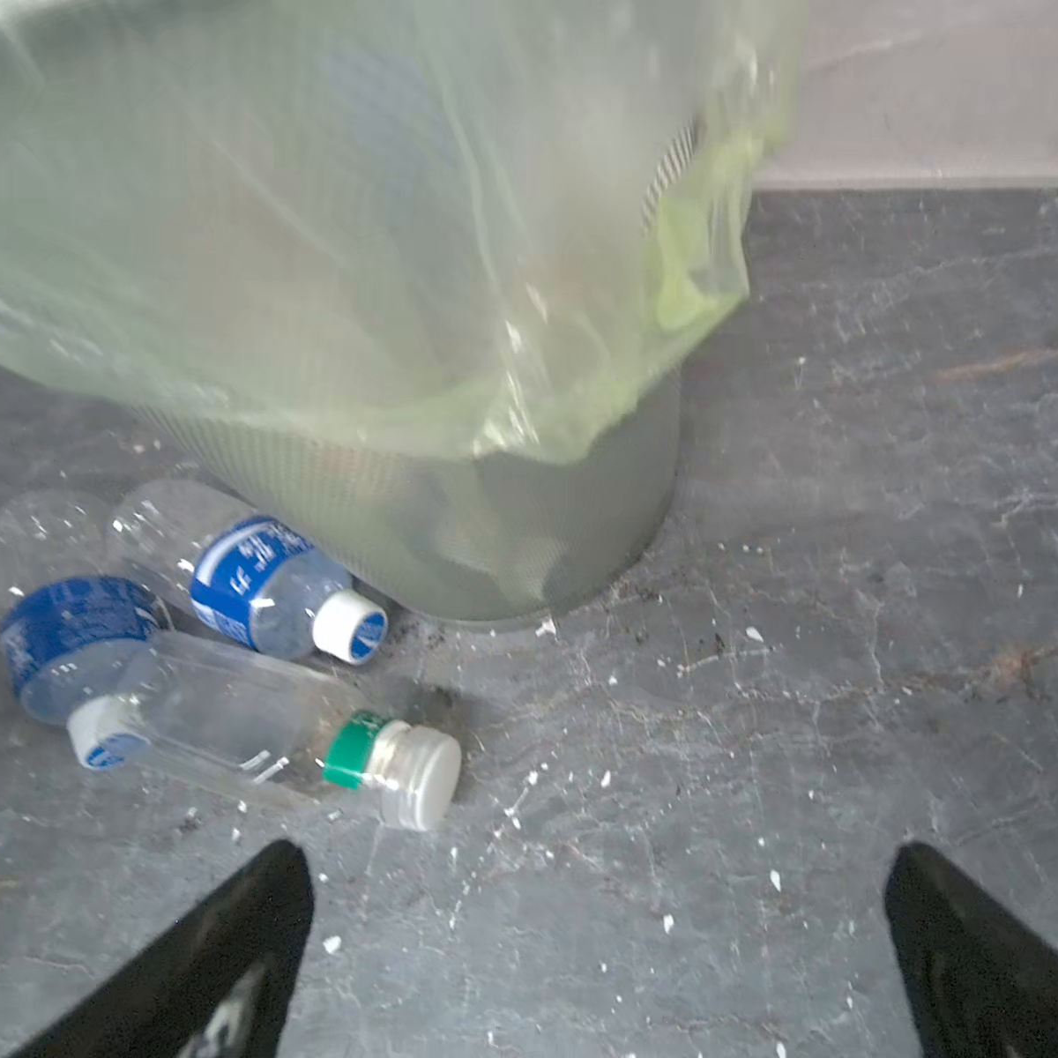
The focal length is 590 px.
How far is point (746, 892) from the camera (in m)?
0.260
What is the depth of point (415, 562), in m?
0.248
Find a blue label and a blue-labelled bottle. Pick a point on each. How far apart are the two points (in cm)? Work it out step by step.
Blue label: pixel (84, 611), depth: about 31.1 cm
Blue-labelled bottle: pixel (219, 560), depth: about 30.1 cm
Gap across the image: about 8.2 cm
Depth gap = 31.1 - 30.1 = 1.0 cm
Straight-line distance = sqrt(gap across the image^2 + depth gap^2) = sqrt(8.2^2 + 1.0^2) = 8.3 cm
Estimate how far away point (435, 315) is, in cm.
13.3
